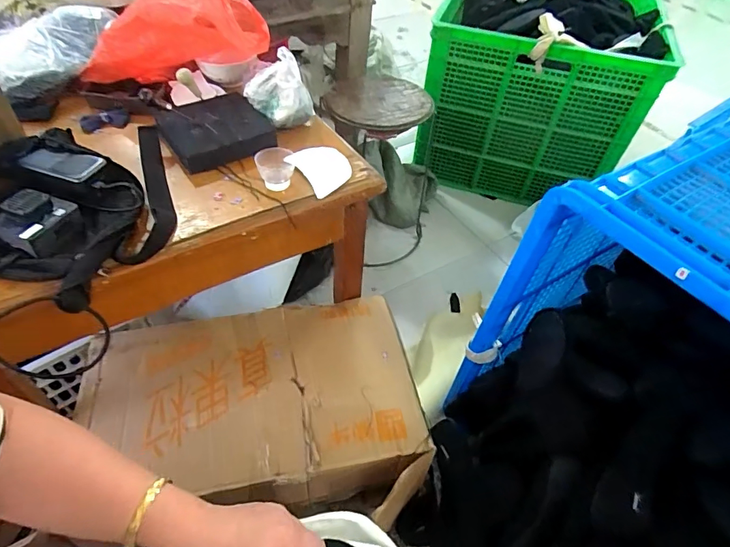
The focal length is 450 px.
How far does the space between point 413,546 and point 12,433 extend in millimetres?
716

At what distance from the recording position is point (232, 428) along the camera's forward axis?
687 millimetres

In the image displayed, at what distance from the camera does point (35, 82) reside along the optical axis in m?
0.734

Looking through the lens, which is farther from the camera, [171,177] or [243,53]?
[243,53]

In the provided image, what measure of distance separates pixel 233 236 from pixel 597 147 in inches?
47.33

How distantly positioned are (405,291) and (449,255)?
0.203 meters

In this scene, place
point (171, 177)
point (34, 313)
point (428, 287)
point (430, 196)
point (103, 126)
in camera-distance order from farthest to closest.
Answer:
1. point (430, 196)
2. point (428, 287)
3. point (103, 126)
4. point (171, 177)
5. point (34, 313)

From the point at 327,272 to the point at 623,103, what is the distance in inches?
37.19

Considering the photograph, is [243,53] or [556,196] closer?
[556,196]

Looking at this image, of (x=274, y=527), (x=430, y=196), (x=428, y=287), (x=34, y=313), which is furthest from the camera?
(x=430, y=196)

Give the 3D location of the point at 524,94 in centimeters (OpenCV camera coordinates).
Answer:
(46.3, -52.1, 131.2)

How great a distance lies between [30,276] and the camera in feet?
1.647

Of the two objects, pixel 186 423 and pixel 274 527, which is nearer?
pixel 274 527

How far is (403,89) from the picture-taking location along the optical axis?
114.5 centimetres

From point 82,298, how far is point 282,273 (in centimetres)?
69.2

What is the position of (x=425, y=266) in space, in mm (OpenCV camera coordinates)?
(178, -20, 1337)

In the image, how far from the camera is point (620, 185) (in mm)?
601

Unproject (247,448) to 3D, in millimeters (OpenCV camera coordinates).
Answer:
(-180, 268, 677)

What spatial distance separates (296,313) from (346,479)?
0.299 meters

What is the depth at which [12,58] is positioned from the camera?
736 mm

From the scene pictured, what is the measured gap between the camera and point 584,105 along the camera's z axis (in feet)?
4.239

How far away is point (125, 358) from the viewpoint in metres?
0.760

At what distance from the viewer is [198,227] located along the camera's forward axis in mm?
579
